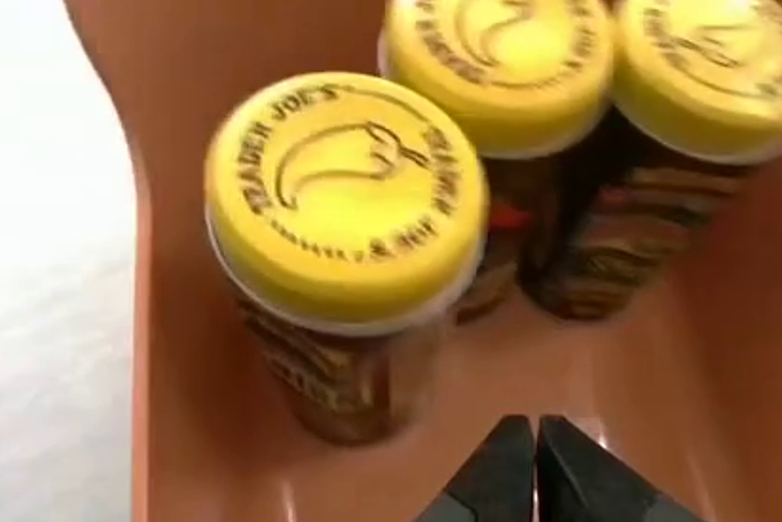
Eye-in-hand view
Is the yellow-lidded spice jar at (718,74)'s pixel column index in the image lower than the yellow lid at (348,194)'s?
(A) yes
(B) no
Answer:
(B)
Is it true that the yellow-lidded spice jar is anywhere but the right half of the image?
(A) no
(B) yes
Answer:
(A)
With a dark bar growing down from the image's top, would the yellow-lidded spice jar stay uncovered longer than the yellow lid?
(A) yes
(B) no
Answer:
(B)
